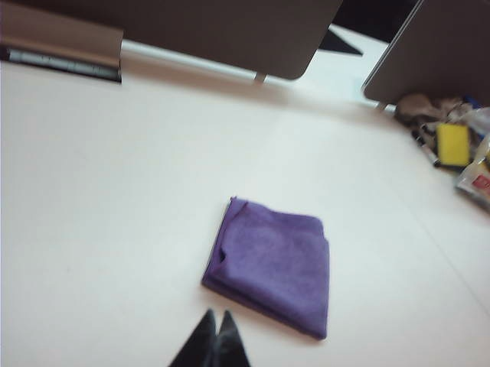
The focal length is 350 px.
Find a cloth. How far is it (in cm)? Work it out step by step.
Position in the image: (272, 264)
Edges: (214, 243), (328, 282)
Size in the image = sqrt((328 - 214)^2 + (282 - 243)^2) = 120 px
Real size ≈ 14.7 cm
Depth = focal length * real size / size in the image = 350 * 14.7 / 120 = 42.9 cm
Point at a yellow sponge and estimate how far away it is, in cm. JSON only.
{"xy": [453, 144], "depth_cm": 86.5}
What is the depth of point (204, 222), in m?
0.450
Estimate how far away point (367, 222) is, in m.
0.586
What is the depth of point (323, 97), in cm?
90.8
